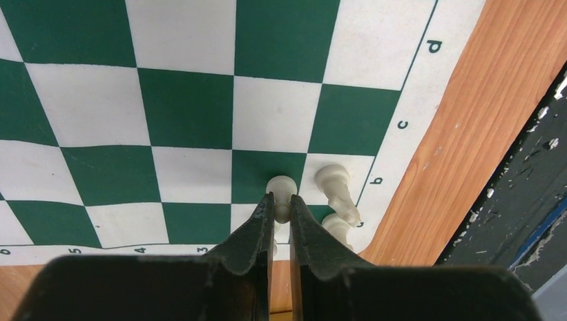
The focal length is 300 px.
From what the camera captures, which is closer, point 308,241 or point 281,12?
point 308,241

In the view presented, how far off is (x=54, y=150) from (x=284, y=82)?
10.7cm

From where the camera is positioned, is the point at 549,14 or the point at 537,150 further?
the point at 537,150

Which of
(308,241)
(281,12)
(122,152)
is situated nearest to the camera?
(308,241)

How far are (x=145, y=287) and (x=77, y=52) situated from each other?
111 millimetres

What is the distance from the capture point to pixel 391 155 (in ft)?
0.51

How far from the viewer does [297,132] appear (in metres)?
0.14

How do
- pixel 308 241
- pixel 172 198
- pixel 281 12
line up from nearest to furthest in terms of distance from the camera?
pixel 308 241
pixel 281 12
pixel 172 198

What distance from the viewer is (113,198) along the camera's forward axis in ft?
0.51

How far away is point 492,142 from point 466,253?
11.4cm

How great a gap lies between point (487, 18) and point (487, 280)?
4.95 inches

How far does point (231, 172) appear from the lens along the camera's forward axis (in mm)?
152

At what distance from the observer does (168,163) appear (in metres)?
0.14

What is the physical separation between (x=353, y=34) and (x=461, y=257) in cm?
20.8

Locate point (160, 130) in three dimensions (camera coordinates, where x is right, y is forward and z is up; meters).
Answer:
(-0.055, 0.133, 0.013)

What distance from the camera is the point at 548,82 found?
14.1 centimetres

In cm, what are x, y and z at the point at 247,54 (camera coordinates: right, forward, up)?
(-1.4, 11.6, 4.1)

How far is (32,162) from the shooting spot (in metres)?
0.14

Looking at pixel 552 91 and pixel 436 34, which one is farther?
pixel 552 91

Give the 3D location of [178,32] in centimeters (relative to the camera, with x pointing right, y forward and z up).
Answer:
(-3.8, 10.9, 4.7)

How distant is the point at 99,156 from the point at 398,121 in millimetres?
141

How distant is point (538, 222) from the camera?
0.21 m

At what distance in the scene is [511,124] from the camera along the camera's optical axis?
0.15 m
